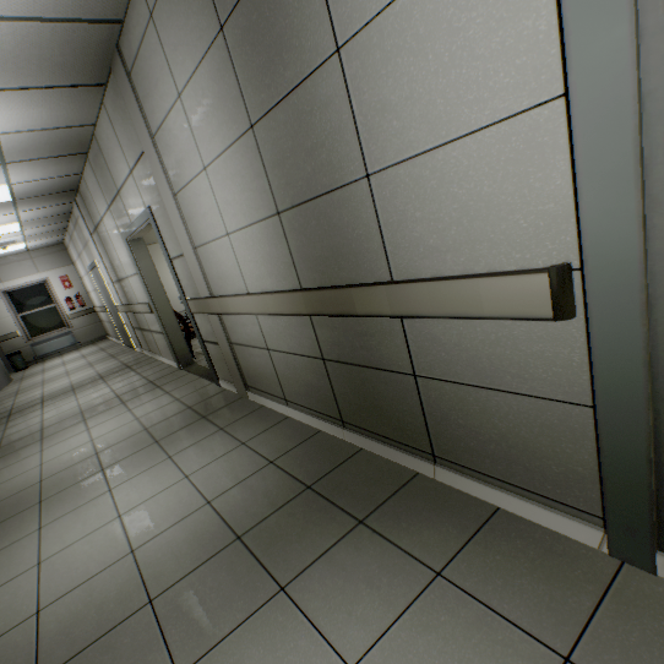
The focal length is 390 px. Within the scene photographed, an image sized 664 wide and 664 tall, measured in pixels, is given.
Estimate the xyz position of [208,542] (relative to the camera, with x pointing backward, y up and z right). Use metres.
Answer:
(-2.17, -1.21, -0.71)

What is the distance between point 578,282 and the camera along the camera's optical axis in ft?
4.15

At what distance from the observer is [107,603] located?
1.93m

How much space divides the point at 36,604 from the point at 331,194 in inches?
108

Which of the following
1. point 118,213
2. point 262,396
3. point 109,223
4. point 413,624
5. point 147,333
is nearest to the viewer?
point 413,624

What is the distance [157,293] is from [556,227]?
18.8 ft

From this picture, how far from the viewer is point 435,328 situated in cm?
179

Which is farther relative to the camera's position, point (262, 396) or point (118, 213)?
point (118, 213)

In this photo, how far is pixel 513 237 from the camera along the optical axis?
137 cm

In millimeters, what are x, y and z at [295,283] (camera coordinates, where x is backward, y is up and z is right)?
(-2577, 309, -239)

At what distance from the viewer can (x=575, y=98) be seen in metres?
1.09

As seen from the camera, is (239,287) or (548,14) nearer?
(548,14)

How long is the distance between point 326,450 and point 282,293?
115 centimetres

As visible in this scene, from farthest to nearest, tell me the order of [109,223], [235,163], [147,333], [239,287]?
1. [147,333]
2. [109,223]
3. [239,287]
4. [235,163]

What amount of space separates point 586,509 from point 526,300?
0.89 meters

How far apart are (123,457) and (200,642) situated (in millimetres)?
2470

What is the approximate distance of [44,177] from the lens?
588 cm

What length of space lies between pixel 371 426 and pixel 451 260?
1.31 metres

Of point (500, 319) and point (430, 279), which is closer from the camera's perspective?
point (500, 319)

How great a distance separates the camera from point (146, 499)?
110 inches

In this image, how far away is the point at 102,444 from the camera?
4.08m

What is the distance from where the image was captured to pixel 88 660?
1637 mm

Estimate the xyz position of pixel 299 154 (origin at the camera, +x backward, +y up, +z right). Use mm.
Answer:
(-2076, 908, -171)
